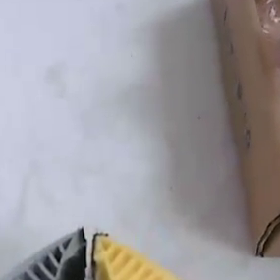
Prompt: Kindly provide the distance between the spot at pixel (222,210) and the spot at pixel (170,141).
Options: 0.010m | 0.020m | 0.038m | 0.005m
Response: 0.038m

Prompt: Give an estimate of the distance between the box at (240,111) and the spot at pixel (13,245).
Options: 0.053m | 0.026m | 0.108m | 0.013m
Response: 0.108m

Prompt: what is distance of the spot at pixel (29,80) to the camera
Options: 0.387m | 0.218m | 0.123m | 0.069m
Response: 0.218m

Prompt: need distance the spot at pixel (70,200) to the spot at pixel (174,145)
Options: 0.217m | 0.051m | 0.105m
Response: 0.051m

Prompt: Find the real distance, not the image one, between the spot at pixel (159,195) and the spot at pixel (29,80).
Options: 0.052m | 0.088m
Response: 0.088m

Prompt: Need depth of the box at (240,111) from the camera.
Options: 0.186m | 0.602m | 0.407m | 0.275m
Response: 0.186m

